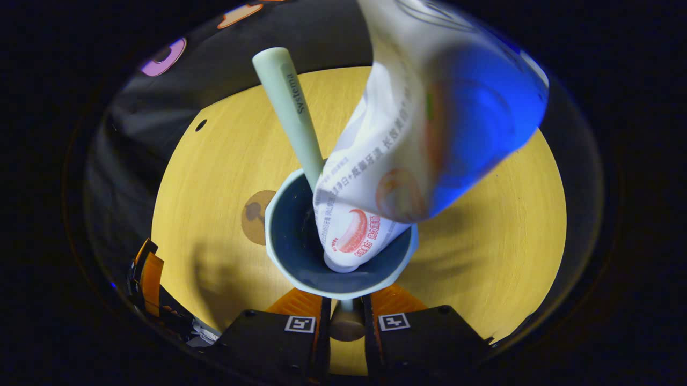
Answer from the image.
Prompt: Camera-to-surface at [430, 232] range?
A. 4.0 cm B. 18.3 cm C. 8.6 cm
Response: B

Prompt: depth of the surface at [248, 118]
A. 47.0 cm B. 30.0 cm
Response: B

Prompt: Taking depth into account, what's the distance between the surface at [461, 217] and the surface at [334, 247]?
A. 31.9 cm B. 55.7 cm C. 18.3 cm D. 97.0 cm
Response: C

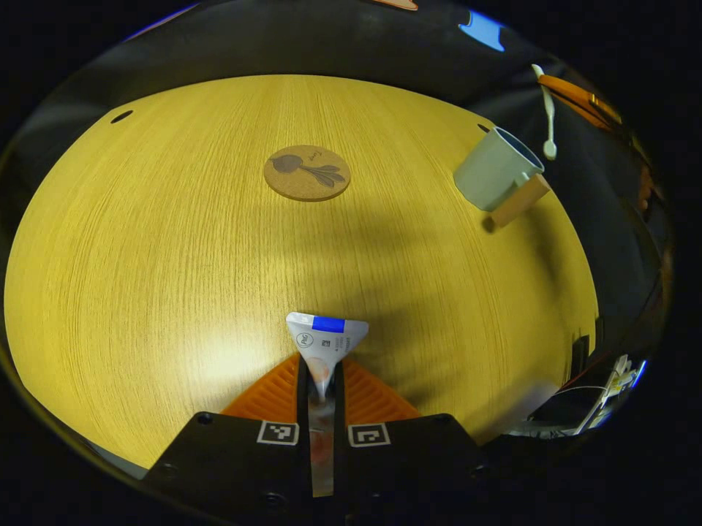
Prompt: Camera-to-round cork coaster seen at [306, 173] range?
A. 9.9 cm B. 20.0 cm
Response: B

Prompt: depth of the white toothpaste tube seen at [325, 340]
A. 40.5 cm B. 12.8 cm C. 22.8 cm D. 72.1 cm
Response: B

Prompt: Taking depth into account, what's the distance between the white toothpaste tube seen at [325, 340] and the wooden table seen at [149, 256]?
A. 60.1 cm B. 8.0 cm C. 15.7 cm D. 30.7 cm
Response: C

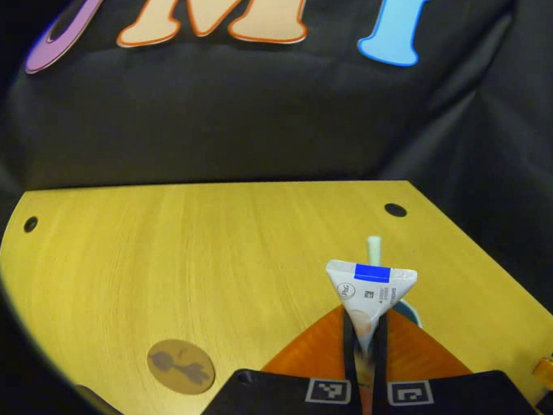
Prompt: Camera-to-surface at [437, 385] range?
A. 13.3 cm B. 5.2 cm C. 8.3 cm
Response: B

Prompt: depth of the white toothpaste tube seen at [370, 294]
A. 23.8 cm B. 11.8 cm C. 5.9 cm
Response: B

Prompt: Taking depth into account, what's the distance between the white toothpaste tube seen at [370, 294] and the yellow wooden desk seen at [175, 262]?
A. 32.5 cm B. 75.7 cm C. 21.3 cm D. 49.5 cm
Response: A

